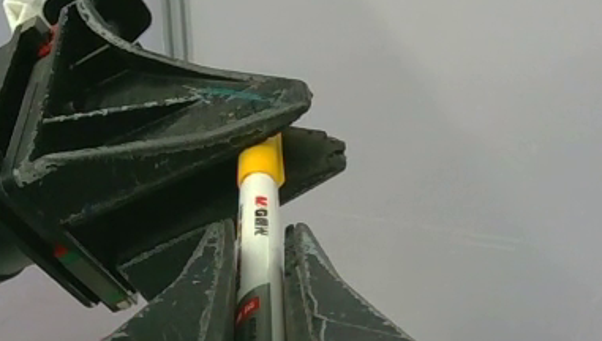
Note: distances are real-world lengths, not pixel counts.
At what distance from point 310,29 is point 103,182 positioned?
2.351ft

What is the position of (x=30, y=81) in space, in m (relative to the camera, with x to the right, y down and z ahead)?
(-0.091, -0.030, 0.224)

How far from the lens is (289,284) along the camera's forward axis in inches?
4.24

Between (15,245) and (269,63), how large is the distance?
74.0 centimetres

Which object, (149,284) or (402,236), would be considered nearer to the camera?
(149,284)

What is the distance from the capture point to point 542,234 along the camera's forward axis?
0.752 m

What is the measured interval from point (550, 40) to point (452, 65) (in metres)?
0.110

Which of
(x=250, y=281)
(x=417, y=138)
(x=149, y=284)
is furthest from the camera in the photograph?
(x=417, y=138)

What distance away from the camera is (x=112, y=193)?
0.190m

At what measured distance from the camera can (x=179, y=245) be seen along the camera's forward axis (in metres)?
0.210

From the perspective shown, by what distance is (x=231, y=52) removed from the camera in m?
0.964

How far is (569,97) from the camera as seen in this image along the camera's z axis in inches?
27.89

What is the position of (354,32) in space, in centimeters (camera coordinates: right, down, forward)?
(6.5, -17.0, 83.9)

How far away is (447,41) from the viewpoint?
0.773 m

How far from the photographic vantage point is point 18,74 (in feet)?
0.735

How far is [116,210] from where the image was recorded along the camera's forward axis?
7.75 inches

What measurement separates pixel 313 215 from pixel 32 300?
0.383m

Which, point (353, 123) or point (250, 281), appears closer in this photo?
point (250, 281)

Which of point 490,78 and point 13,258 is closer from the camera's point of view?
point 13,258

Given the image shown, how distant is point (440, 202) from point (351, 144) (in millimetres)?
136

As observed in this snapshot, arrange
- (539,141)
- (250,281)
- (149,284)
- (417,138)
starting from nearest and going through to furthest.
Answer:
(250,281) < (149,284) < (539,141) < (417,138)

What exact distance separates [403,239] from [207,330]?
0.784 metres

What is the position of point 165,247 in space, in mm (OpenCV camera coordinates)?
(-42, 24, 210)
